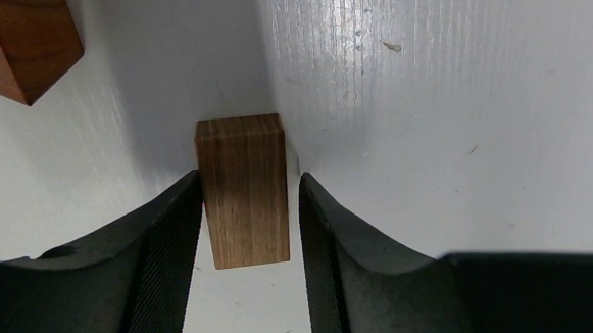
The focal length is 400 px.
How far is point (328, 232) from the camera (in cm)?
8.9
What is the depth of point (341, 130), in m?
0.148
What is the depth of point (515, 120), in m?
0.153
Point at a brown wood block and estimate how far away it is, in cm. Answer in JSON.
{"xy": [240, 150], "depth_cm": 13.5}
